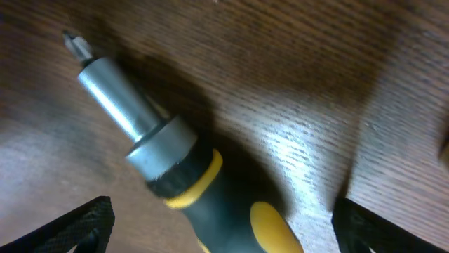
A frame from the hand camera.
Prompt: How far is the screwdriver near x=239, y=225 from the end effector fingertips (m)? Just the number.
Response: 0.023

